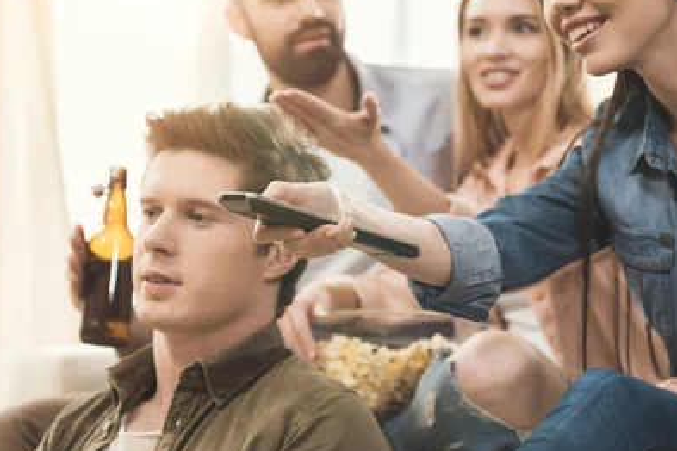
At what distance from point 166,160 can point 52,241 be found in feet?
3.29

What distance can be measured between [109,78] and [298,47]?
0.42m

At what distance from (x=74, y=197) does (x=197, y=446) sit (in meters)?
1.15

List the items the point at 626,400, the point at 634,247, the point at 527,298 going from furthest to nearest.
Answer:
1. the point at 527,298
2. the point at 634,247
3. the point at 626,400

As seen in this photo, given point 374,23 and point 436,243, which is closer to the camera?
point 436,243

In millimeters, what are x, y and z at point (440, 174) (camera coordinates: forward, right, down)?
(2253, 190, -95)

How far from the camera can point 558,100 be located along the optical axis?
2148 millimetres

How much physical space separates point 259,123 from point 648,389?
613 millimetres

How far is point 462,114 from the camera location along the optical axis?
2.26 meters

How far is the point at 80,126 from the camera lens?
97.4 inches

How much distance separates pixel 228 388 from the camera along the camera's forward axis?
148 centimetres

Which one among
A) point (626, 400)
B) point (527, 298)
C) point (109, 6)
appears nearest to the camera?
point (626, 400)

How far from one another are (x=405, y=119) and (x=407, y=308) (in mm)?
394

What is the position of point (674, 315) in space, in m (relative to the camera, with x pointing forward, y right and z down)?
(1.57, 0.43, 0.12)

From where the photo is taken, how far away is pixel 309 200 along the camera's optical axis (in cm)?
134

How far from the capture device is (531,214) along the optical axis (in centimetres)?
161

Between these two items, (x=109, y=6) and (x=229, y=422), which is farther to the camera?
(x=109, y=6)

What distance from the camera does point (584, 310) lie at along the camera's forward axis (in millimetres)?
1816

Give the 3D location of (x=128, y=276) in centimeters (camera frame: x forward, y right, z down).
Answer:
(201, -35, 8)

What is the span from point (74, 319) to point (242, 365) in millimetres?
1124

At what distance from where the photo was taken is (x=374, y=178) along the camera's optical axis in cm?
212

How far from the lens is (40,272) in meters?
2.51
